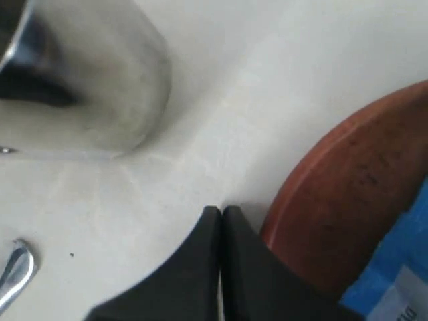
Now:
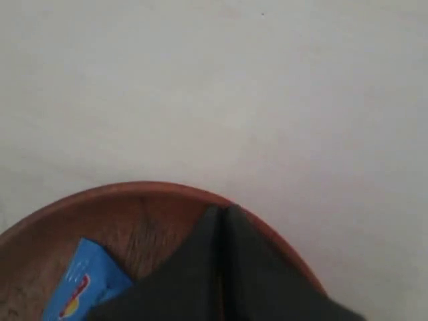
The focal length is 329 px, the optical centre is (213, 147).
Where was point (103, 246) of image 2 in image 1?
out of view
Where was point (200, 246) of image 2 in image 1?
on the gripper
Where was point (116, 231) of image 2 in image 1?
out of view
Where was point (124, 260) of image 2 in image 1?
out of view
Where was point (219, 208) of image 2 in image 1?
on the gripper
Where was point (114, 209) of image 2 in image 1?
out of view
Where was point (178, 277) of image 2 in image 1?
on the gripper
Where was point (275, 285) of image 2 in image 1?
on the gripper
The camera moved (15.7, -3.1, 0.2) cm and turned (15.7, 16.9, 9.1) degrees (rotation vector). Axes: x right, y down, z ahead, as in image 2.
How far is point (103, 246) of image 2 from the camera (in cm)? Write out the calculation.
Match in image 1: out of view, so can't triangulate
Depth by eye ~ 13.0 cm
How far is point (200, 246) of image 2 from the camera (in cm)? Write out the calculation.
Match in image 1: it moves with the camera, so can't triangulate
Depth by eye ~ 8.6 cm
